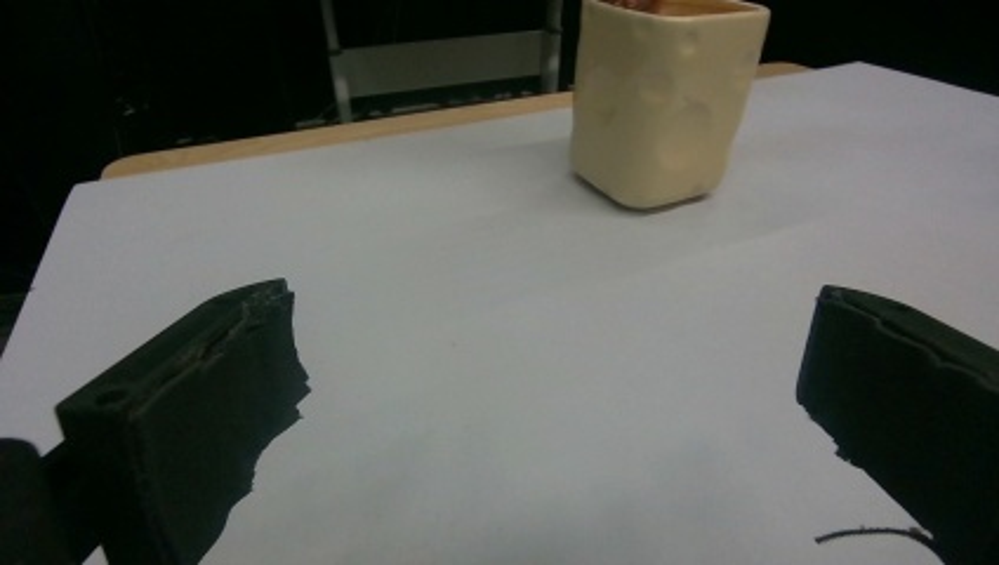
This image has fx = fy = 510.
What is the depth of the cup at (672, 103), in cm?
29.7
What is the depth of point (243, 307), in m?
0.077
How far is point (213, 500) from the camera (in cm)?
6.6
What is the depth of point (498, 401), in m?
0.201
